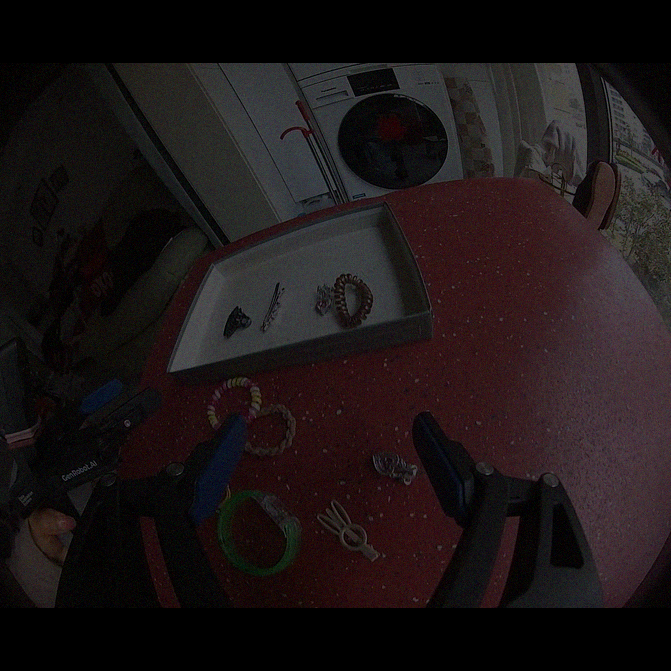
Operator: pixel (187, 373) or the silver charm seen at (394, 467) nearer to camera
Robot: The silver charm seen at (394, 467).
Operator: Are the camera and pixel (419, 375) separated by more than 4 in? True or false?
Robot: True.
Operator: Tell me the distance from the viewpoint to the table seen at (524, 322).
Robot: 7.1 in.
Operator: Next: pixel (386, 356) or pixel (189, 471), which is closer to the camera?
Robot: Pixel (189, 471).
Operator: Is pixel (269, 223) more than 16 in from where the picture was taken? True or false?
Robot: True.
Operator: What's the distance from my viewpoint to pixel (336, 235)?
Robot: 13.6 in.
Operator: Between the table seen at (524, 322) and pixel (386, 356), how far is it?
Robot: 5.3 in.
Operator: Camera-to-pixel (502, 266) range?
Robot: 8.7 in.
